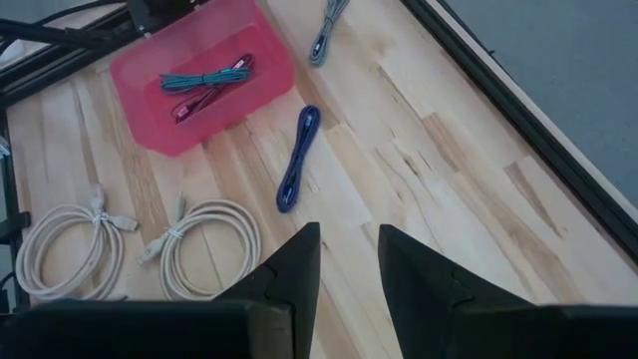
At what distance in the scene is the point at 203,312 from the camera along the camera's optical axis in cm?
3.5

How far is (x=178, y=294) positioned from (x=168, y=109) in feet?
0.99

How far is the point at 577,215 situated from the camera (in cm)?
39.0

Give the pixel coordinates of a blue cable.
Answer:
(297, 159)

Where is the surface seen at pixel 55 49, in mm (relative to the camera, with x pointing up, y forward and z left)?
(253, 619, 508)

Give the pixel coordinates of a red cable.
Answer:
(212, 92)

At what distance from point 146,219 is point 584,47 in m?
1.82

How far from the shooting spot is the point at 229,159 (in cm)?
49.7

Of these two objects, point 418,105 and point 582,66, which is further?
point 582,66

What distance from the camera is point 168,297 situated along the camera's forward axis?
0.44 meters

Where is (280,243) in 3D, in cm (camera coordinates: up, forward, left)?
(-8.5, 44.0, 5.2)

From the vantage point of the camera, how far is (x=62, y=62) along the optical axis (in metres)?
0.61

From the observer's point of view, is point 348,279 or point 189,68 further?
point 189,68

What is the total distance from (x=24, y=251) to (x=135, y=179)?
183 mm

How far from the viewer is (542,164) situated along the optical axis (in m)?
0.42

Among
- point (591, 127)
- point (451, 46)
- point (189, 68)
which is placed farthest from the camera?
point (591, 127)

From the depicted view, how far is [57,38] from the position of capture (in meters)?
0.56

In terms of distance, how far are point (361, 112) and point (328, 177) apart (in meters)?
0.11

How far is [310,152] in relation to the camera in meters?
0.48
